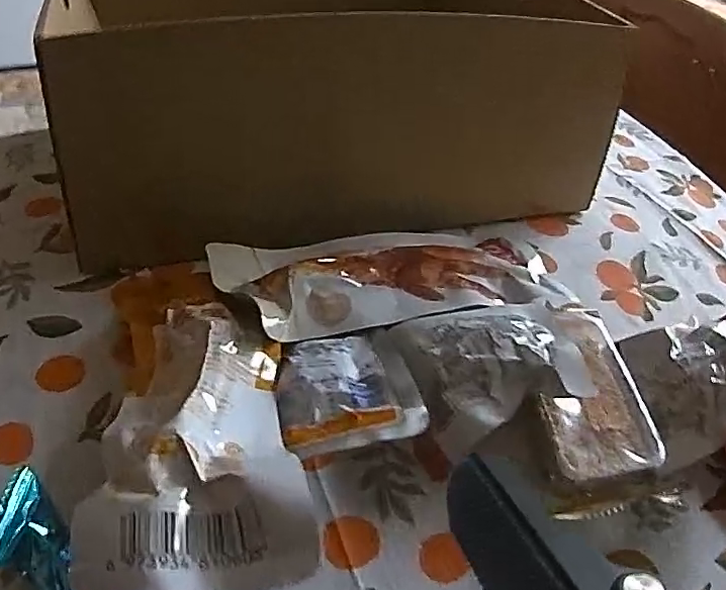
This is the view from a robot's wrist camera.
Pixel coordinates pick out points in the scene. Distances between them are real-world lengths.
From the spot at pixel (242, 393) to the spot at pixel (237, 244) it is 9 centimetres.
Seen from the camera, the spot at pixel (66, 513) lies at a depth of 19 centimetres.
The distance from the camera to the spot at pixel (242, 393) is 21 centimetres.
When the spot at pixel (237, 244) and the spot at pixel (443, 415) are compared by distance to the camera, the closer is the spot at pixel (443, 415).
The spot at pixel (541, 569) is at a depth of 8 centimetres.
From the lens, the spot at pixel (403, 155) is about 30 centimetres away.
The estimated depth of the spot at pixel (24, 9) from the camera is 162 centimetres.
